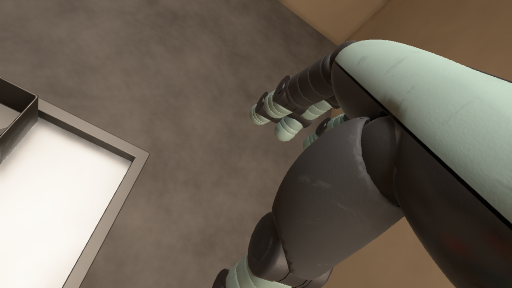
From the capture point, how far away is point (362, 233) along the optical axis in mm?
79

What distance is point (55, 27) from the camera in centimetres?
166.9

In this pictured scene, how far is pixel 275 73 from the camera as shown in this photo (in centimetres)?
248.1

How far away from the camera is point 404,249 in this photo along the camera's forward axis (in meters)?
1.426

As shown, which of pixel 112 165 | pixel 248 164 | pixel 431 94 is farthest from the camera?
pixel 248 164

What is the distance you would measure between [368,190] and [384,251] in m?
1.631

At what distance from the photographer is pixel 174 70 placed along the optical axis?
1964mm

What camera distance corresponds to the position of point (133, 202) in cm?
149.4

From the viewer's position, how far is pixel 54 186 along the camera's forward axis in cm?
60.4

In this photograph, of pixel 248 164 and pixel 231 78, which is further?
pixel 231 78

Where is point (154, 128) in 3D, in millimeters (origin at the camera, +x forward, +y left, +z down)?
(1719, 547, -83)

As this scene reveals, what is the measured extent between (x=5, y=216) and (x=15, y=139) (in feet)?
0.446

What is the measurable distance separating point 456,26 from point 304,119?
211.6 centimetres

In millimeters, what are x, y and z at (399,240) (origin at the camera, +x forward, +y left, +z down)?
(1471, -662, 445)

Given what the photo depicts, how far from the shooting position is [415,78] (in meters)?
0.075

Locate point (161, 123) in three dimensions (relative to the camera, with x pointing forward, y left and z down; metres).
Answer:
(1.755, 0.520, -0.113)

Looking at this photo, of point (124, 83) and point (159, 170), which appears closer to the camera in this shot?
point (159, 170)

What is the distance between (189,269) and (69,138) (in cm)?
103.5

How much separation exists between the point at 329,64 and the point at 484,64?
182.0 cm

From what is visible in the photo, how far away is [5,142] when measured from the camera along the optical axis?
54.1 cm

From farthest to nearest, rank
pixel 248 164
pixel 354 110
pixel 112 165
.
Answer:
pixel 248 164 > pixel 112 165 > pixel 354 110

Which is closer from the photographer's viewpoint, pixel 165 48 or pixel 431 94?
pixel 431 94

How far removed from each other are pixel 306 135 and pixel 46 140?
74.69 inches
